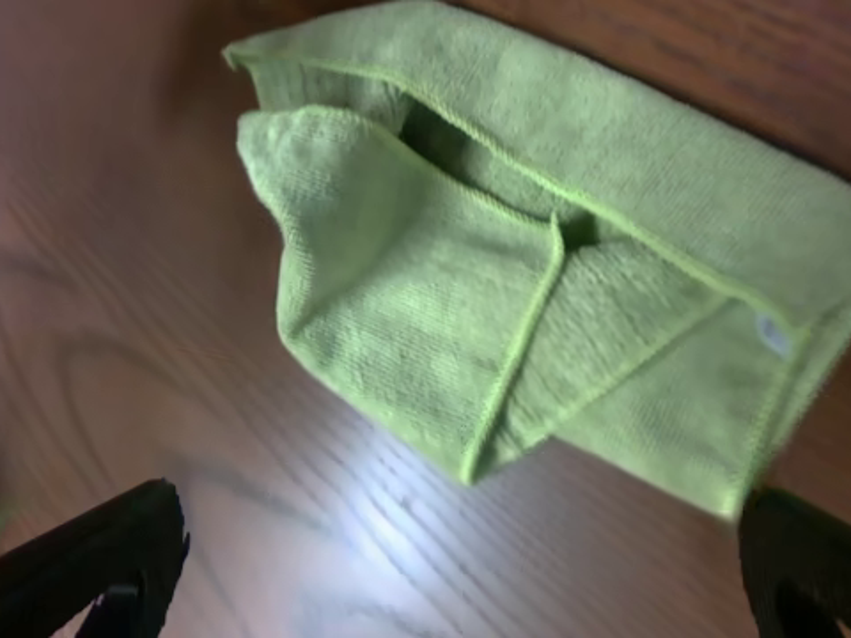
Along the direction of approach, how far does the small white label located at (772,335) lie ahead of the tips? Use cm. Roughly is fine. 9 centimeters
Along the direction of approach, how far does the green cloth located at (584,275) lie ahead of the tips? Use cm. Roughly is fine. 12 centimeters
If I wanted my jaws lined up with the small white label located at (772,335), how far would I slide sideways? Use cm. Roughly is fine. Right 10 centimeters
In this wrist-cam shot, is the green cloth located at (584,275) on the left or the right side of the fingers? Right
